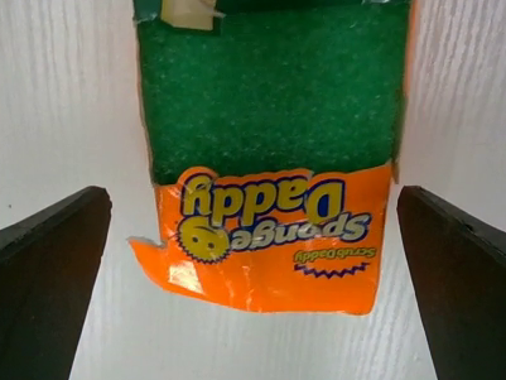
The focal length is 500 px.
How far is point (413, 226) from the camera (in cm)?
13.8
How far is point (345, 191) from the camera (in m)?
0.14
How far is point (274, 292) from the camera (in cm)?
14.7
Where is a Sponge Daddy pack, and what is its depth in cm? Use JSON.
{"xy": [273, 10], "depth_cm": 11.9}
